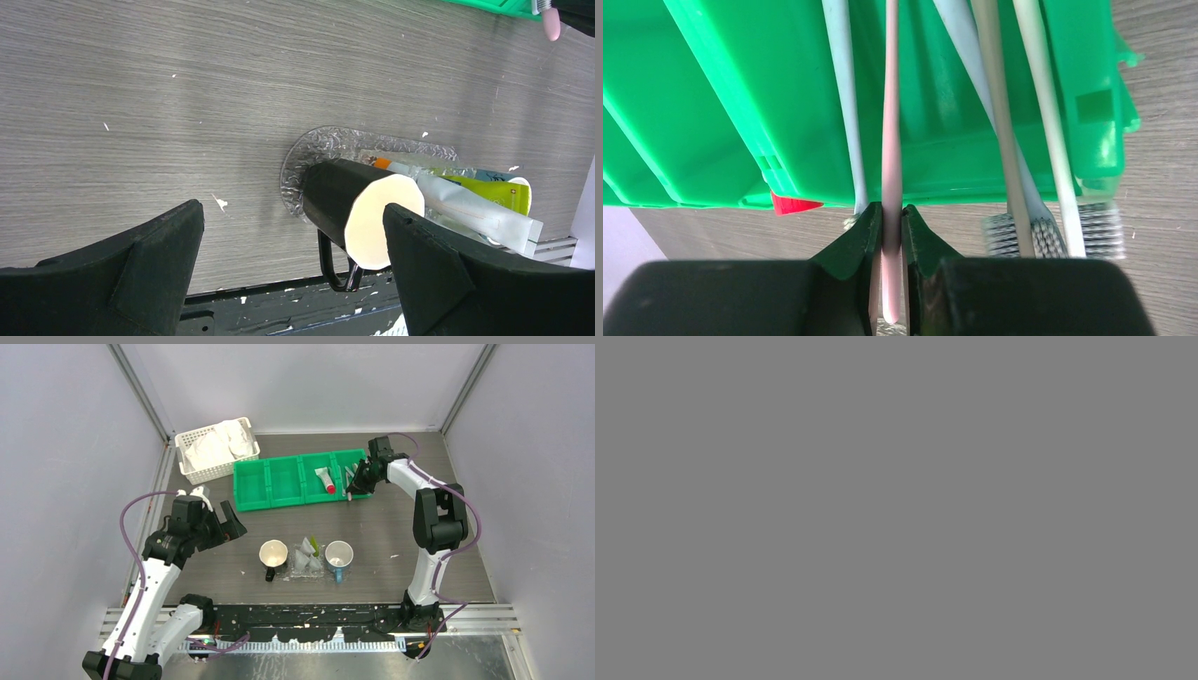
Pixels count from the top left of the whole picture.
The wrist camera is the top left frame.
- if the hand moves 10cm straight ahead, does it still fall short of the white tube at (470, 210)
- No
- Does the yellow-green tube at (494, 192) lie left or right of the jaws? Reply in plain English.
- To center on the yellow-green tube at (494, 192), the arm must translate right.
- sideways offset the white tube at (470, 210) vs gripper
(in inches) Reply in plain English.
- In the left-right direction, the white tube at (470, 210) is displaced from the claw by 6.3in right.
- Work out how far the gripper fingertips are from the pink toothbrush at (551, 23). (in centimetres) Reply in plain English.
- The pink toothbrush at (551, 23) is located 42.3cm from the end effector's fingertips.
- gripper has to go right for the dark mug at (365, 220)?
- Yes
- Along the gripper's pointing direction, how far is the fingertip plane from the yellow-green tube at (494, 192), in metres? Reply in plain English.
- Depth-wise, along the approach, the yellow-green tube at (494, 192) lies in front of the fingers by 0.080m.
